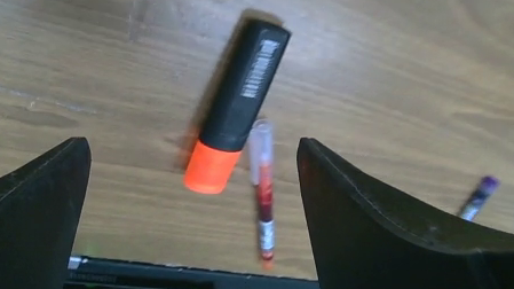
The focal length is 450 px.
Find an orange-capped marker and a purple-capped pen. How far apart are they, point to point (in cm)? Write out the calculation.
Orange-capped marker: at (262, 40), depth ≈ 22.2 cm
Purple-capped pen: at (487, 186), depth ≈ 35.8 cm
Difference across the image ≈ 22.1 cm
Depth difference = 35.8 - 22.2 = 13.6 cm
Straight-line distance = √(difference across the image² + depth difference²) = √(22.1² + 13.6²) = 25.9 cm
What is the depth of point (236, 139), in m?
0.247
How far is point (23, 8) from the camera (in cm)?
19.7
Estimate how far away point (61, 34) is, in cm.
20.8
